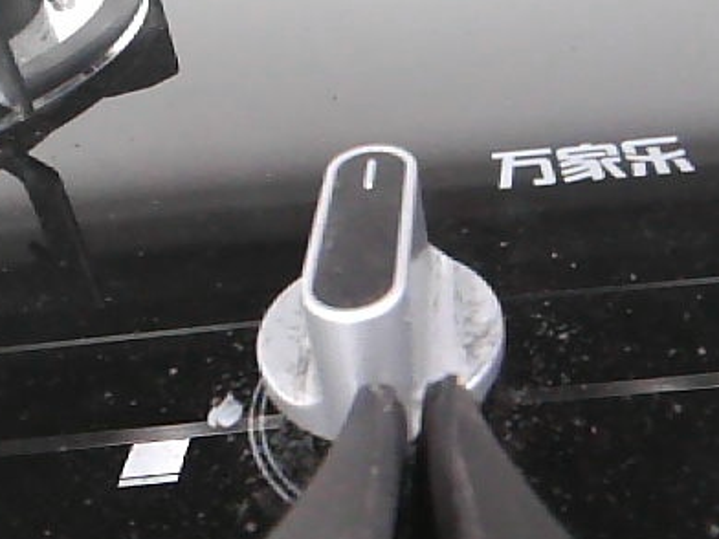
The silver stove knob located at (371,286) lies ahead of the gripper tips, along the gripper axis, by 2 centimetres.
